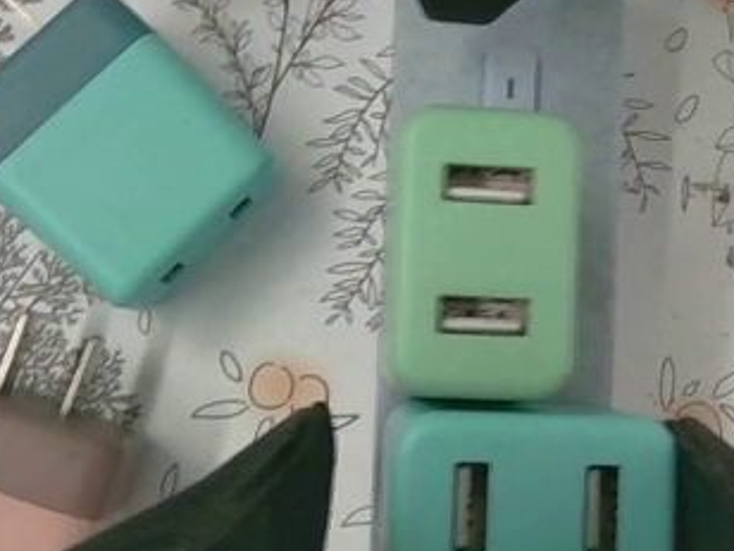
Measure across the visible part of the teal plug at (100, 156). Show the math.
Actual size ≈ 4.0 cm
Opposite edges: (29, 228), (189, 68)
Apparent size = √((189 − 29)² + (228 − 68)²) = 226 px
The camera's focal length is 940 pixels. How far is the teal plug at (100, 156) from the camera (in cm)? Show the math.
Distance = focal length × actual size / apparent size = 940 × 4.0 / 226 = 16.6 cm
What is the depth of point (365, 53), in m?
0.200
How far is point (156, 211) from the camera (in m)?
0.167
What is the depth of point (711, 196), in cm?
21.0
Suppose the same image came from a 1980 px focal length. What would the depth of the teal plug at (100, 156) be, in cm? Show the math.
Distance = focal length × actual size / apparent size = 1980 × 4.0 / 226 = 35.0 cm
